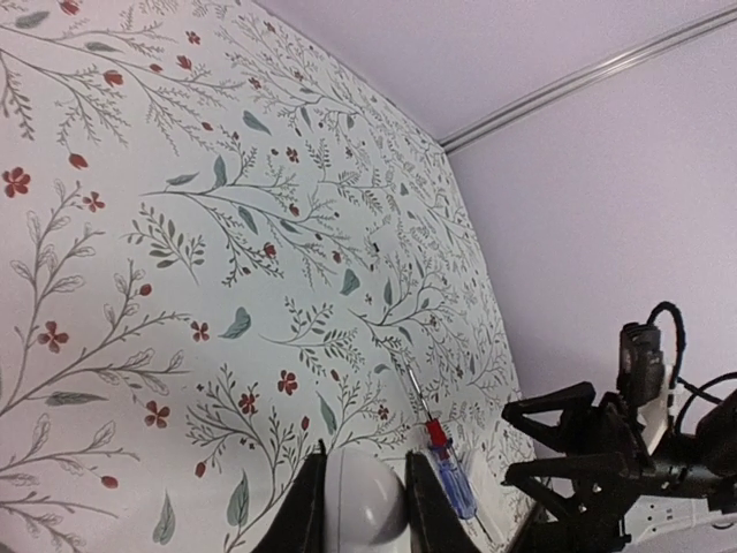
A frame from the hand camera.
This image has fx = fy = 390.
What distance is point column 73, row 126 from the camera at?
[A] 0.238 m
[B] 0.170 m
B

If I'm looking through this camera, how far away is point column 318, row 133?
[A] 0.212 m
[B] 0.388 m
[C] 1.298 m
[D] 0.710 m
B

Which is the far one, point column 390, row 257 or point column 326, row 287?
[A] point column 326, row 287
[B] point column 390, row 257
B

